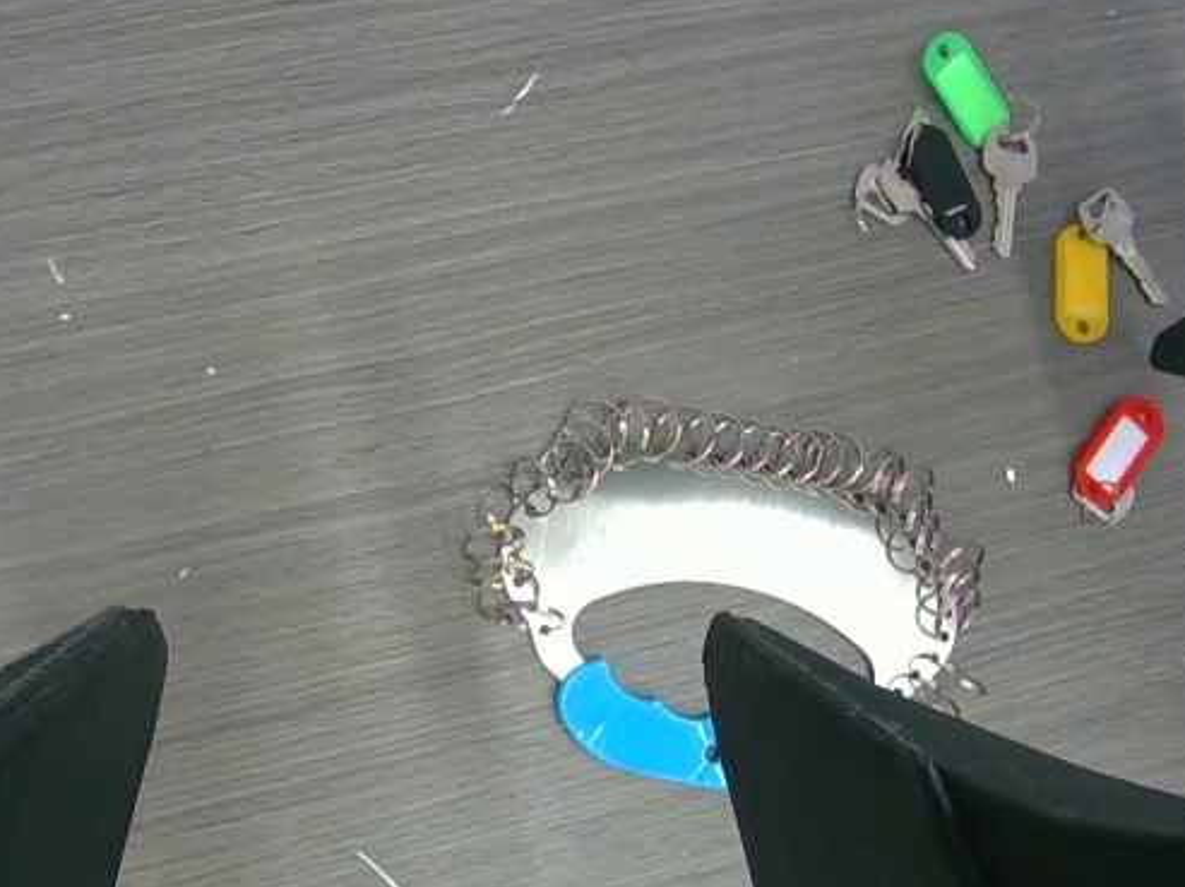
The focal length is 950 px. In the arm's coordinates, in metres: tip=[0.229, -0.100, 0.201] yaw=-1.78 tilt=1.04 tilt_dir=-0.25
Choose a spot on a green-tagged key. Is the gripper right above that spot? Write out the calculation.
Green-tagged key: pixel (962, 82)
Spot straight below the gripper: (395, 648)
Gap right in the image ≈ 0.220 m
Gap up in the image ≈ 0.220 m
Image right, in the arm's axes = (cos(yaw), sin(yaw)) = (cos(-1.78), sin(-1.78)) = (-0.208, -0.978)
Image up, in the arm's axes = (-sin(yaw), cos(yaw)) = (0.978, -0.208)
Move = gap right × image right + gap up × image up = 0.220 × (-0.208, -0.978) + 0.220 × (0.978, -0.208) = (0.169, -0.261) m
Goal = tip + move = (0.229, -0.100) + (0.169, -0.261) = (0.398, -0.361) m
Length of the move = √(0.169² + (-0.261)²) = 0.311 m
Lined up (within 0.02 m)? 0.311 ≥ 0.02, so no
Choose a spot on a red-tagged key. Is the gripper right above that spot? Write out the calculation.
Red-tagged key: pixel (1106, 472)
Spot straight below the gripper: (395, 648)
Gap right in the image ≈ 0.271 m
Gap up in the image ≈ 0.067 m
Image right, in the arm's axes = (cos(yaw), sin(yaw)) = (cos(-1.78), sin(-1.78)) = (-0.208, -0.978)
Image up, in the arm's axes = (-sin(yaw), cos(yaw)) = (0.978, -0.208)
Move = gap right × image right + gap up × image up = 0.271 × (-0.208, -0.978) + 0.067 × (0.978, -0.208) = (0.009, -0.279) m
Goal = tip + move = (0.229, -0.100) + (0.009, -0.279) = (0.238, -0.379) m
Length of the move = √(0.009² + (-0.279)²) = 0.279 m
Lined up (within 0.02 m)? 0.279 ≥ 0.02, so no
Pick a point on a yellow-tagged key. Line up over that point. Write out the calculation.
Yellow-tagged key: pixel (1080, 256)
Spot straight below the gripper: (395, 648)
Gap right in the image ≈ 0.269 m
Gap up in the image ≈ 0.154 m
Image right, in the arm's axes = (cos(yaw), sin(yaw)) = (cos(-1.78), sin(-1.78)) = (-0.208, -0.978)
Image up, in the arm's axes = (-sin(yaw), cos(yaw)) = (0.978, -0.208)
Move = gap right × image right + gap up × image up = 0.269 × (-0.208, -0.978) + 0.154 × (0.978, -0.208) = (0.095, -0.295) m
Goal = tip + move = (0.229, -0.100) + (0.095, -0.295) = (0.324, -0.395) m
Length of the move = √(0.095² + (-0.295)²) = 0.310 m
Already lined up (within 0.02 m)? 0.310 ≥ 0.02, so no
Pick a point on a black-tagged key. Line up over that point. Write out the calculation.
Black-tagged key: pixel (936, 171)
Spot straight below the gripper: (395, 648)
Gap right in the image ≈ 0.209 m
Gap up in the image ≈ 0.184 m
Image right, in the arm's axes = (cos(yaw), sin(yaw)) = (cos(-1.78), sin(-1.78)) = (-0.208, -0.978)
Image up, in the arm's axes = (-sin(yaw), cos(yaw)) = (0.978, -0.208)
Move = gap right × image right + gap up × image up = 0.209 × (-0.208, -0.978) + 0.184 × (0.978, -0.208) = (0.136, -0.243) m
Goal = tip + move = (0.229, -0.100) + (0.136, -0.243) = (0.365, -0.343) m
Length of the move = √(0.136² + (-0.243)²) = 0.278 m
Already lined up (within 0.02 m)? 0.278 ≥ 0.02, so no
